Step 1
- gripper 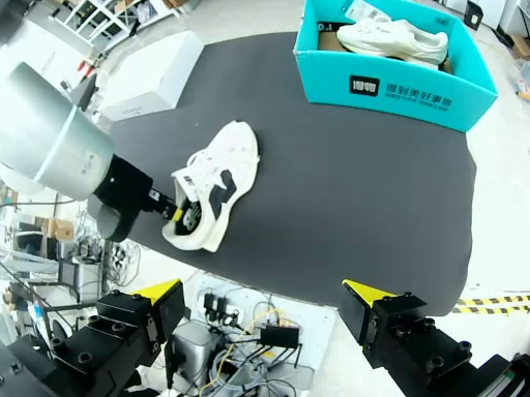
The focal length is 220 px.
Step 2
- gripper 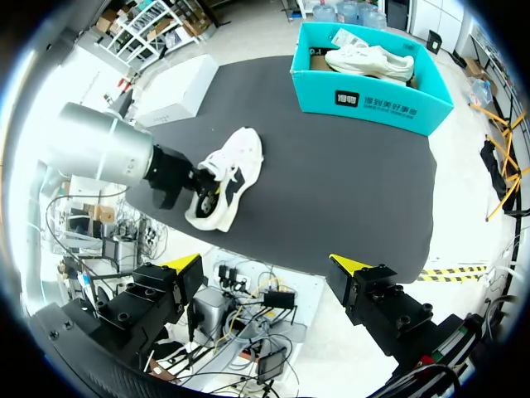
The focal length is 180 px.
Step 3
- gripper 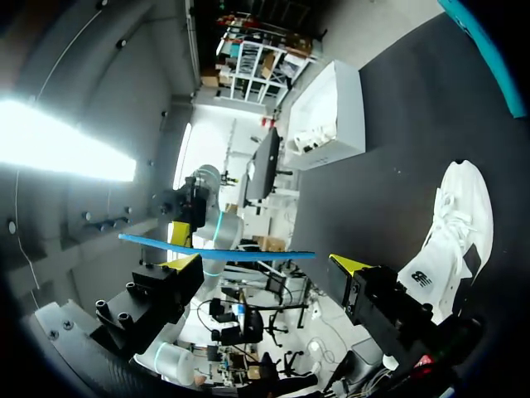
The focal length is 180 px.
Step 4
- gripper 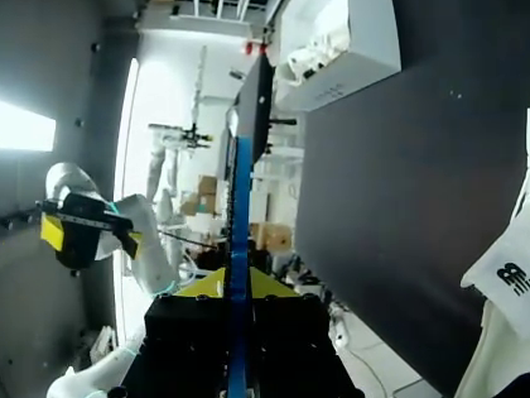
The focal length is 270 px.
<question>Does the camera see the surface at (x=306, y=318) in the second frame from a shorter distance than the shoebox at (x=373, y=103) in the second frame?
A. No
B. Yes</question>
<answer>A</answer>
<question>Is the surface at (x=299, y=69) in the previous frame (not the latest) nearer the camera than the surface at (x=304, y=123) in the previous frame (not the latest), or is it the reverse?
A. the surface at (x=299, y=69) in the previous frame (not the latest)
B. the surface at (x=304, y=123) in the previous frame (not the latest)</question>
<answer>B</answer>
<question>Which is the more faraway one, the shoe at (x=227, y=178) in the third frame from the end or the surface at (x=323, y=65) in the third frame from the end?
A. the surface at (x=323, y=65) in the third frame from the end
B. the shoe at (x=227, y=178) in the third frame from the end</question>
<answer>A</answer>
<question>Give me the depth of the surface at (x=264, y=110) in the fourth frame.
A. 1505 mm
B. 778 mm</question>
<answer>A</answer>
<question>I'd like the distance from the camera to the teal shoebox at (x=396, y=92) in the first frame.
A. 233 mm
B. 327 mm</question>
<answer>B</answer>
